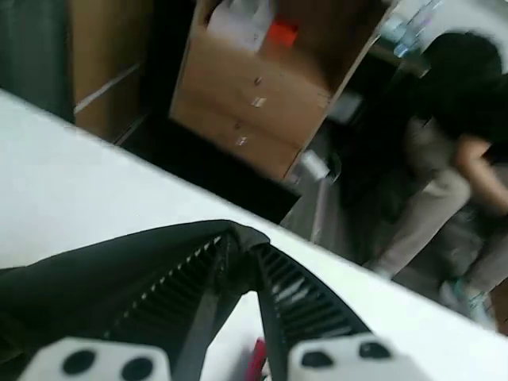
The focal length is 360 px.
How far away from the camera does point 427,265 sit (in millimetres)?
1816

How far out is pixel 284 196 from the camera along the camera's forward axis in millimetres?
1168

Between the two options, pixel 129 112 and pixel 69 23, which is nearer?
pixel 69 23

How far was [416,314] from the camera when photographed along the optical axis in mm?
551

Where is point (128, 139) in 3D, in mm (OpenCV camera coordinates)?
(-642, -247, 1723)

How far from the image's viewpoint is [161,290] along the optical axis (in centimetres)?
9.9

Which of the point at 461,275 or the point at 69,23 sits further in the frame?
the point at 461,275

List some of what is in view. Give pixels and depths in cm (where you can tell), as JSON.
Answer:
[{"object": "wooden cabinet", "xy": [263, 95], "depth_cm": 138.4}, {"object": "dark shirt", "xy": [103, 274]}]

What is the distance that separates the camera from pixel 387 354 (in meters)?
0.076

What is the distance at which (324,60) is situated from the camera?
1515 millimetres

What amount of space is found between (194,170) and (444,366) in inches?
39.05

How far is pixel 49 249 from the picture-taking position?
16.56 inches

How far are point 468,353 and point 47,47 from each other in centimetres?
152.8

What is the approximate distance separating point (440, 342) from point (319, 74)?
1114mm

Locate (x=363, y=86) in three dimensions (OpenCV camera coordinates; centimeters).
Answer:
(57.6, -58.7, 202.6)

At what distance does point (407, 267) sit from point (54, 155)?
1.653m

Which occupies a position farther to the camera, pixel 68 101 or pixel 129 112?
pixel 129 112

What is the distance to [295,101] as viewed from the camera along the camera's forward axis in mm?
1324
